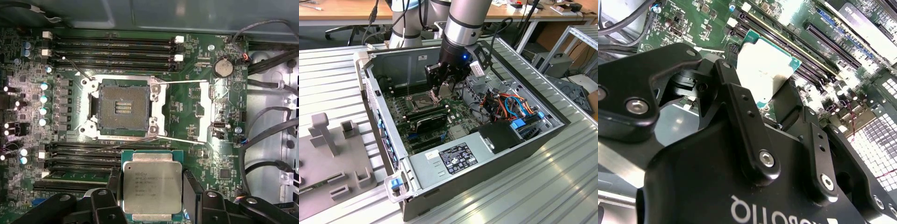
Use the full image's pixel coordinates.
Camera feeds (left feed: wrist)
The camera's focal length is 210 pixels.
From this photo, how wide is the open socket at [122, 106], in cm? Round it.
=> About 9 cm, judging by the image.
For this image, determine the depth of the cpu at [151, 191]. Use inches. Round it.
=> The depth is 6 in.
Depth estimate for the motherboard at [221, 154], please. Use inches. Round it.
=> The motherboard at [221, 154] sits about 10 in away.
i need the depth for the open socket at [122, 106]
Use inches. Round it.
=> Looks like 10 in.
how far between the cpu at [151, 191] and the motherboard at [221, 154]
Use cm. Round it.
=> Approximately 13 cm.
